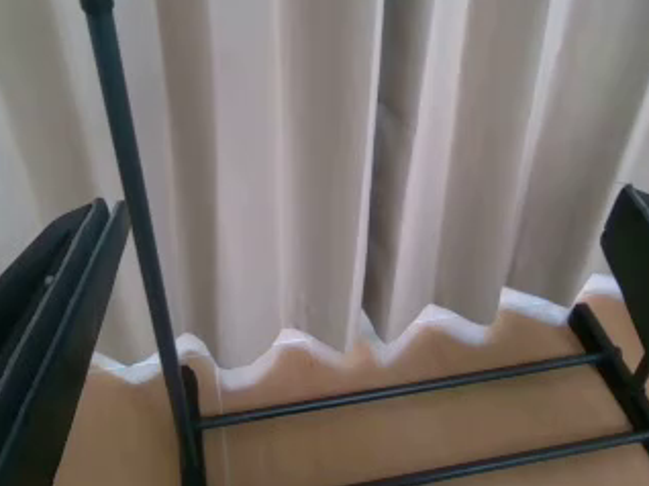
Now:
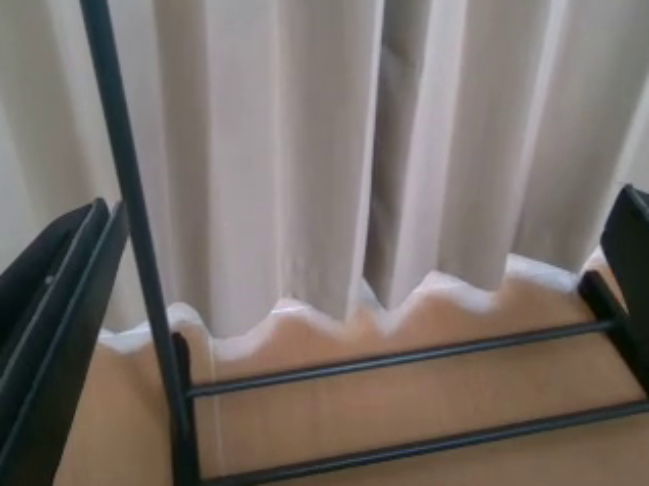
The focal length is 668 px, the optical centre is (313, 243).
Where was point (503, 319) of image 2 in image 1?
[497, 353]
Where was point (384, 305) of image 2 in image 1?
[383, 338]
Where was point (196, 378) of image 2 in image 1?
[204, 410]
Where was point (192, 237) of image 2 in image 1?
[201, 280]
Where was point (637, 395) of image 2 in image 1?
[624, 426]
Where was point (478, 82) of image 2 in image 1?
[472, 134]
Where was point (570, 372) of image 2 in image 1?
[561, 404]
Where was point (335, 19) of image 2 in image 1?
[337, 83]
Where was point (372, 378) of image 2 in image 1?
[372, 410]
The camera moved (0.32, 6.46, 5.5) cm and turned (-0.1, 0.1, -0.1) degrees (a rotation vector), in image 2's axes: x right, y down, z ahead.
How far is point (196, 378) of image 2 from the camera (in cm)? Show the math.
Match in image 1: (204, 410)
Lens distortion: small
Without the rotation = (204, 410) rotated by (0.1, -0.1, 0.1) degrees = (203, 409)
Shift in y = 409 - 378 = 31 px
Pixels from centre = 409 - 243 = 166 px
Depth = (focal length × move down - pixels from centre × move ahead) / shift = (668 × 6.46 - 166 × 5.5) / 31 = (4315.28 - 913) / 31 = 3402.28 / 31 = 109.8 cm
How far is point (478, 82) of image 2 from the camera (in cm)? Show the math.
Match in image 1: (472, 134)
Lens distortion: small
Without the rotation = (472, 134) rotated by (0.1, -0.1, 0.1) degrees = (471, 133)
Shift in y = 133 - 82 = 51 px
Pixels from centre = 133 - 243 = -110 px
Depth = (focal length × move down - pixels from centre × move ahead) / shift = (668 × 6.46 - (-110) × 5.5) / 51 = (4315.28 - (-605)) / 51 = 4920.28 / 51 = 96.5 cm
